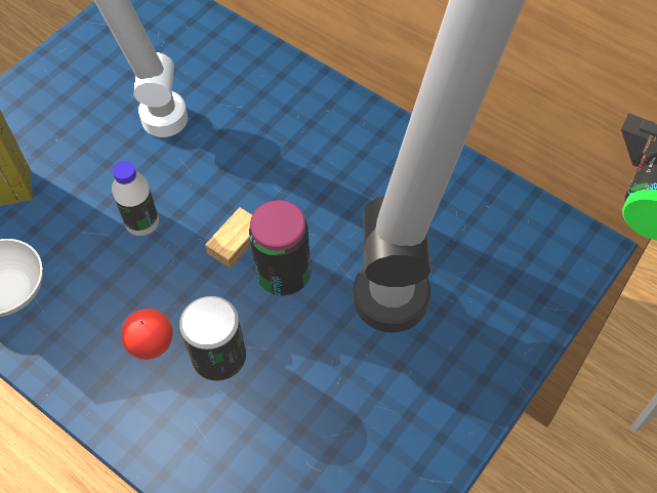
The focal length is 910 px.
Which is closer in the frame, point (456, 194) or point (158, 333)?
point (158, 333)

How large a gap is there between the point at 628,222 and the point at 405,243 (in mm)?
258

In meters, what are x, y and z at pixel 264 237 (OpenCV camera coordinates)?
(-0.082, -0.012, 1.173)

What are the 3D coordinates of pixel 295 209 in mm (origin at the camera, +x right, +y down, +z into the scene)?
(-43, -49, 1194)

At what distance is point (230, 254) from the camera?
128.8cm

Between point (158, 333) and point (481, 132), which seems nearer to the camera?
point (158, 333)

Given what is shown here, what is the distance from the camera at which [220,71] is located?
1.501 metres

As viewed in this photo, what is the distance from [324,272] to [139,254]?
10.63 inches

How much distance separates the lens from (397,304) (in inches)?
48.20

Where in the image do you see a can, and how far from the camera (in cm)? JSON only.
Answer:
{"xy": [213, 337], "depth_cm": 112.9}

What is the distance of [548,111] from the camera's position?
1.235m

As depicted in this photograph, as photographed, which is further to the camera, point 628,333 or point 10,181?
point 628,333

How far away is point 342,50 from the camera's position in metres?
1.445

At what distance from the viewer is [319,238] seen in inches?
52.38

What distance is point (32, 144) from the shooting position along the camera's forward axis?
1.430 meters

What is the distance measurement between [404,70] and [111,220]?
19.51 inches

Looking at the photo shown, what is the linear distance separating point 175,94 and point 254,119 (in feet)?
0.423

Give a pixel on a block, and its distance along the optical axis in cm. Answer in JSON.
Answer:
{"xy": [231, 239], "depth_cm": 130.1}

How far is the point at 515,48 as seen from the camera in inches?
46.89
